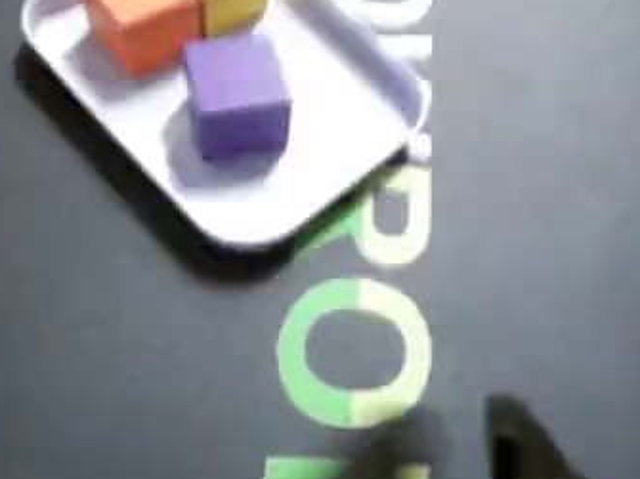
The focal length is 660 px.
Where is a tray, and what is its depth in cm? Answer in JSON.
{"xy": [356, 98], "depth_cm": 18.4}
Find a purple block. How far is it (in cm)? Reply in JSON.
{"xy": [234, 73], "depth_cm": 15.2}
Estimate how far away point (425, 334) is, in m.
0.155
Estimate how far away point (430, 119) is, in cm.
18.6
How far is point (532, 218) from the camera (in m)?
0.179
